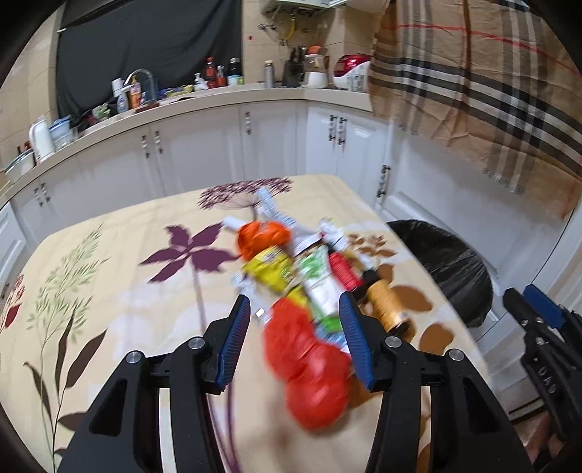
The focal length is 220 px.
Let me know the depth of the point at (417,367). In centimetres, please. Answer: Somewhere near 5.9cm.
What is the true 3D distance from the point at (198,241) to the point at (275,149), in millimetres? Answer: roughly 963mm
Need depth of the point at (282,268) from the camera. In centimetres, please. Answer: Roughly 21.4cm.
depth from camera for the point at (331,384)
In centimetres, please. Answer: It's about 11.5cm away.
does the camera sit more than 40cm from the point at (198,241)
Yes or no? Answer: no
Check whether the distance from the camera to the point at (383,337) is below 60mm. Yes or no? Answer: no
